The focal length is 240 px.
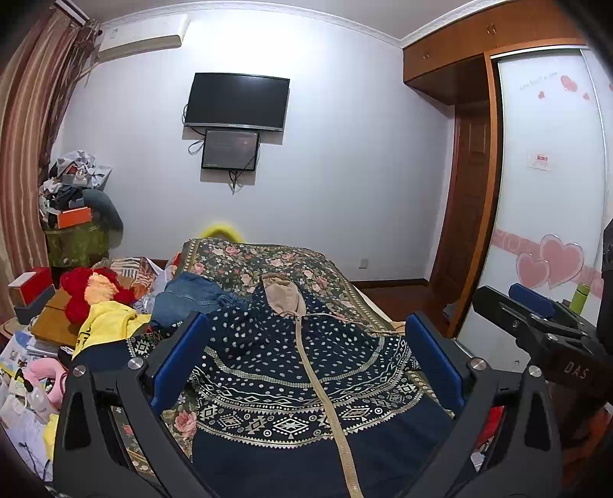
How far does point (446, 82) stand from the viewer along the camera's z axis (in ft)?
4.574

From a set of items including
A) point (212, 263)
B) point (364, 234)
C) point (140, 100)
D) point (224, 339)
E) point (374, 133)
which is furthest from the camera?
point (364, 234)

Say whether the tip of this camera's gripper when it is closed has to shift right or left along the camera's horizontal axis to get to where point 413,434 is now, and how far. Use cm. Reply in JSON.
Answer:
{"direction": "right", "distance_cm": 15.5}

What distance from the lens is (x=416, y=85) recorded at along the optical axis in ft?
5.464

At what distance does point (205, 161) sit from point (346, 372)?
1.550 metres

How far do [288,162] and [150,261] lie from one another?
1.179 metres

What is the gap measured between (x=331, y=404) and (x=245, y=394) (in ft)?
0.491

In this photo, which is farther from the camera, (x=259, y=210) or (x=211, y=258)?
(x=259, y=210)

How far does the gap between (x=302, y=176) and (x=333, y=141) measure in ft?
1.244

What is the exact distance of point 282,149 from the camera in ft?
5.409

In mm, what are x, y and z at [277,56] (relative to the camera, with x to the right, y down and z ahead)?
(-233, -1487, 1392)

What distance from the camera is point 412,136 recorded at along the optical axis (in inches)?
74.35

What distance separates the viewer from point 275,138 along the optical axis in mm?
1608

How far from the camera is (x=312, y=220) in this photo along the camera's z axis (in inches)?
73.85

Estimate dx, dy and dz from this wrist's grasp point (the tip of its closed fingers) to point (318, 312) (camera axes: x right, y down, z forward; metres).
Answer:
(0.034, 0.155, 0.539)

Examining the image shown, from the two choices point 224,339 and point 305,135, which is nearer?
point 224,339

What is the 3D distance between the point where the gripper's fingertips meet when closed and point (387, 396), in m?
0.334

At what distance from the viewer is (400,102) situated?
1758 mm

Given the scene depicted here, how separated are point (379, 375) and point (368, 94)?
6.700 ft

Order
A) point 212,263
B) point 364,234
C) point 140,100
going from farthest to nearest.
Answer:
1. point 364,234
2. point 140,100
3. point 212,263

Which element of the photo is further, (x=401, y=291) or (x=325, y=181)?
(x=401, y=291)

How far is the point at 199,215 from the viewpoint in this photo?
5.343 feet

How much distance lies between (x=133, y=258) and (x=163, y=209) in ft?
2.087

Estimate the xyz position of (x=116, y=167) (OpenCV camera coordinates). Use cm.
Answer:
(-149.3, -61.7, 131.6)

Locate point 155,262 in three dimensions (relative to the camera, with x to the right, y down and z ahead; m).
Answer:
(-0.804, 0.086, 1.063)

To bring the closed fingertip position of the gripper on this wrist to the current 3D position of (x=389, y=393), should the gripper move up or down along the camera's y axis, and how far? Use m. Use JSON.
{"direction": "down", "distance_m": 0.231}

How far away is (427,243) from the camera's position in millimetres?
2287
